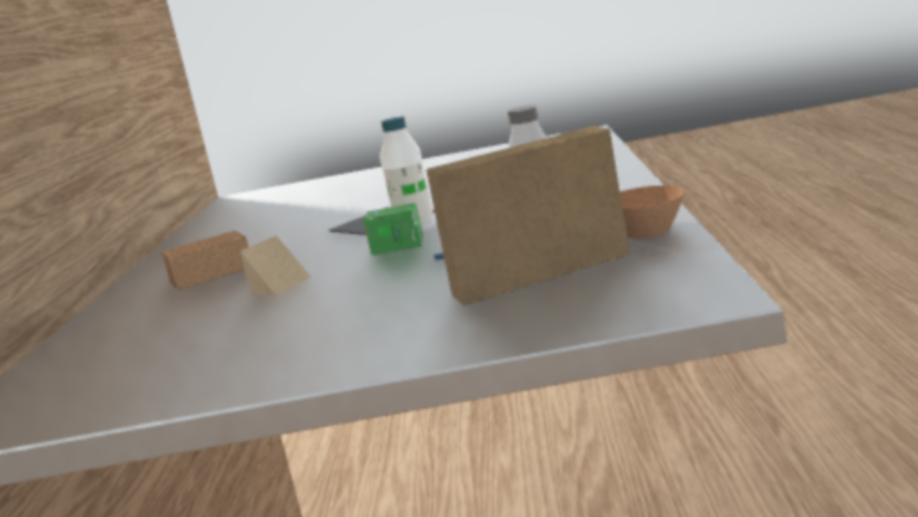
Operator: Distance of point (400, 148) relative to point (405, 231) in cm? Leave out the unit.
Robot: 11.2
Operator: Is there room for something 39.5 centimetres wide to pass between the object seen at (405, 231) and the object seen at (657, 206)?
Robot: Nope.
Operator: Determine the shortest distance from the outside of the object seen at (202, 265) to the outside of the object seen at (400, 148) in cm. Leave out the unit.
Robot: 18.1
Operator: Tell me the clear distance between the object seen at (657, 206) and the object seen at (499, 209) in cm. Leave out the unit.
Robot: 1.2
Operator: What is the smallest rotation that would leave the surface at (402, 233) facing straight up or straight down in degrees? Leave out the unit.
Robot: 90
